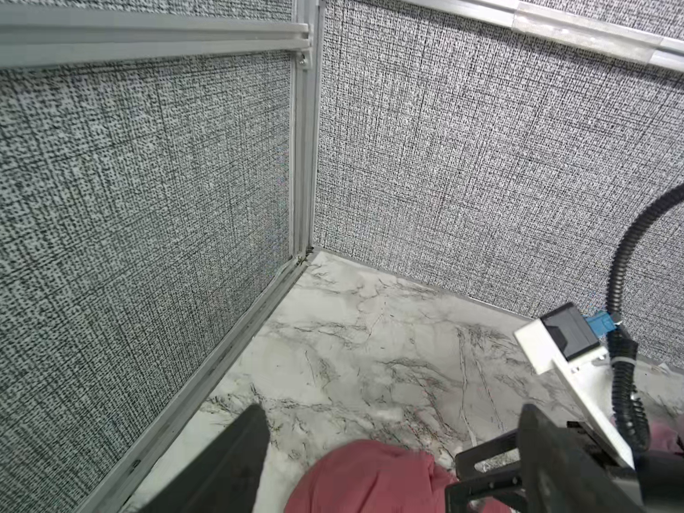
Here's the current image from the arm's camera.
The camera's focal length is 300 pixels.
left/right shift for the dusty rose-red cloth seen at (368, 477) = left 2.0 centimetres
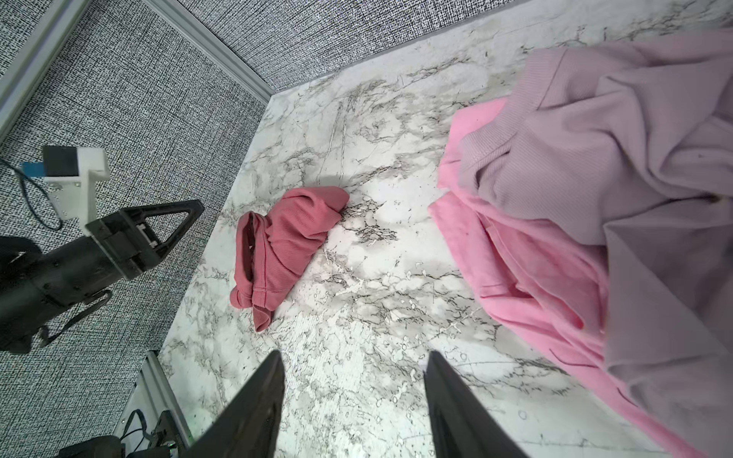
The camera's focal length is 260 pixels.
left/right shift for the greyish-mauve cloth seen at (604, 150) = right 15.1 centimetres
